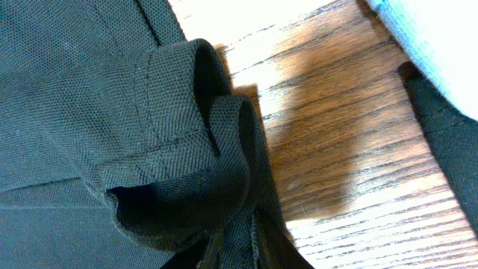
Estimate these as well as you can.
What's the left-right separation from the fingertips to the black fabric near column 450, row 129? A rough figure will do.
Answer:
64 mm right.
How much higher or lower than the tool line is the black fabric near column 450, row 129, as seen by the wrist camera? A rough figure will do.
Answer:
43 mm up.
